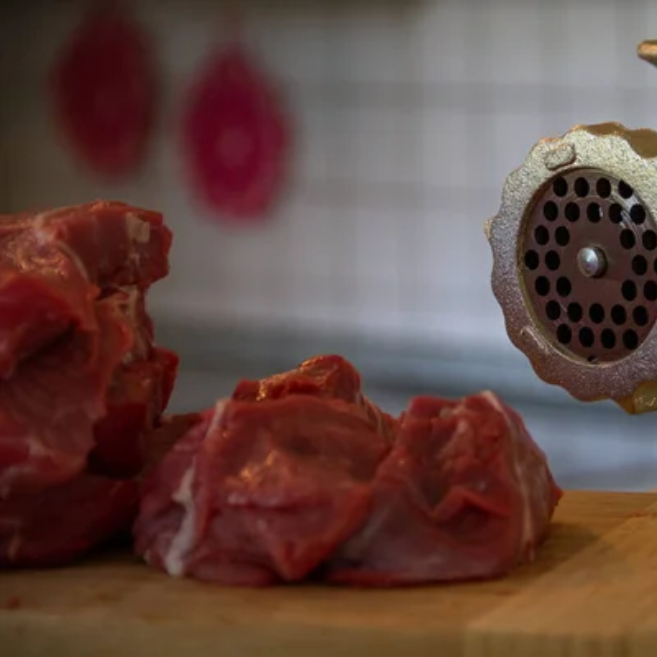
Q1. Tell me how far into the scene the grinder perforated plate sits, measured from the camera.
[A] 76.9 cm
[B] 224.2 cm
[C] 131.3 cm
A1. A

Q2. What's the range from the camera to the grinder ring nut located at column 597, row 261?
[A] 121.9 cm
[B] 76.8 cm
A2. B

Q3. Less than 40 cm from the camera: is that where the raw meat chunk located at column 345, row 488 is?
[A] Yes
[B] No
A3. B

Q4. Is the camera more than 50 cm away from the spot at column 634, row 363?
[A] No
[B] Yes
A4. B

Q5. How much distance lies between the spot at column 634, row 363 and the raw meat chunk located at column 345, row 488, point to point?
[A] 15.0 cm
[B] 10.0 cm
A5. B

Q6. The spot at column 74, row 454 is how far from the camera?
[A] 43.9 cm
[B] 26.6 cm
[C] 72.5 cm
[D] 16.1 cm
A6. C

